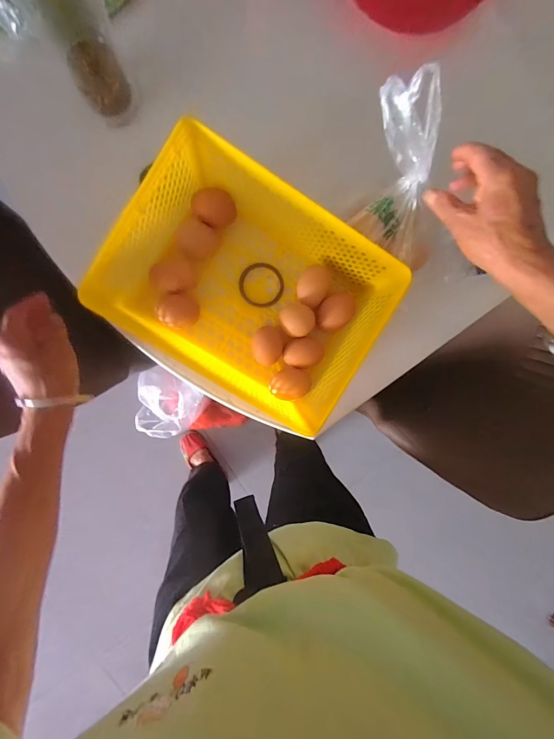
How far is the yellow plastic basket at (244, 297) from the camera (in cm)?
39.2
